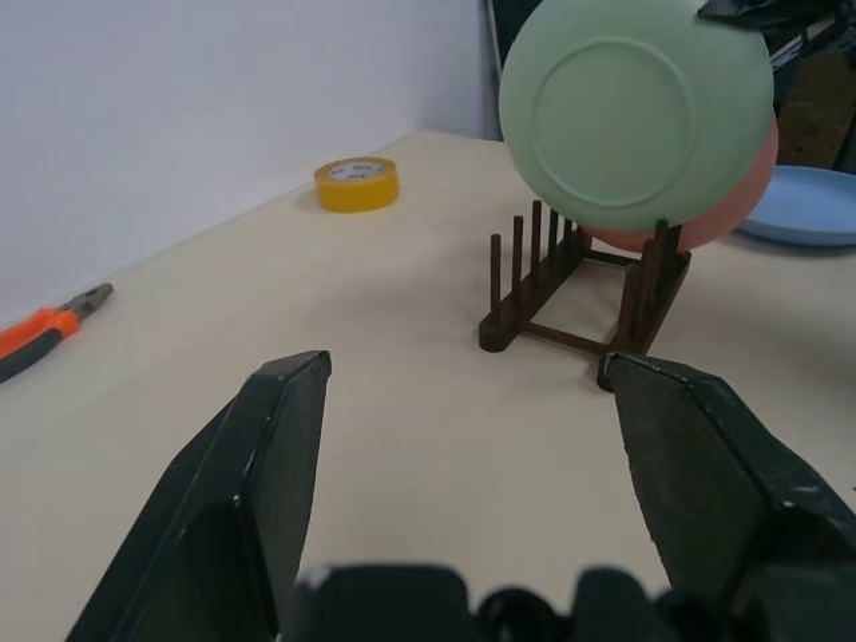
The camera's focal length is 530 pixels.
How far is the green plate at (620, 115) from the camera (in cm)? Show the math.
Actual span ~ 16.3 cm
Endpoints: (500, 115), (769, 115)
Span in pixels = 769 - 500 = 269 px
Distance = focal length * actual span / span in pixels = 530 * 16.3 / 269 = 32.1 cm
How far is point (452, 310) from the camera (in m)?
0.449
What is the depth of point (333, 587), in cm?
4.8
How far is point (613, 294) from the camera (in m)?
0.453
